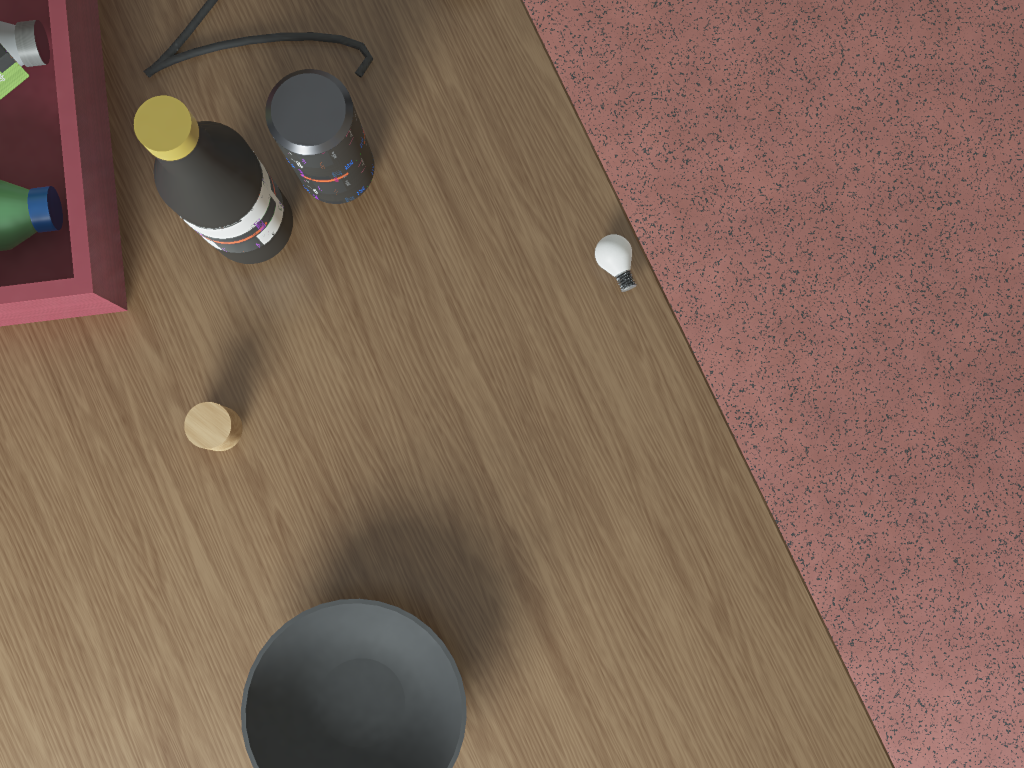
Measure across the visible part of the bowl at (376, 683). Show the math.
Physical span ≈ 13.9 cm
Edges: (245, 683), (462, 683)
Span in pixels = 462 - 245 = 217 px
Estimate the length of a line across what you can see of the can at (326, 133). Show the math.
Physical span ≈ 4.9 cm
Edges: (287, 158), (356, 115)
Span in pixels = √((356 - 287)² + (158 - 115)²) = 81 px
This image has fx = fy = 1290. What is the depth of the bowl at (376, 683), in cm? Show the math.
Distance from the camera = focal length · physical span / span in pixels = 1290 · 13.9 / 217 = 82.6 cm
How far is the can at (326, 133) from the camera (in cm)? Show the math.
Distance from the camera = focal length · physical span / span in pixels = 1290 · 4.9 / 81 = 78.0 cm
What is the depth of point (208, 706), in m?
0.869
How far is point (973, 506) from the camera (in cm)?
153.1
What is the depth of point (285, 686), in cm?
85.5
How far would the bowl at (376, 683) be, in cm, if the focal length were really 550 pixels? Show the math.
Distance from the camera = focal length · physical span / span in pixels = 550 · 13.9 / 217 = 35.2 cm
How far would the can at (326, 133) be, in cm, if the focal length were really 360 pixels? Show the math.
Distance from the camera = focal length · physical span / span in pixels = 360 · 4.9 / 81 = 21.8 cm
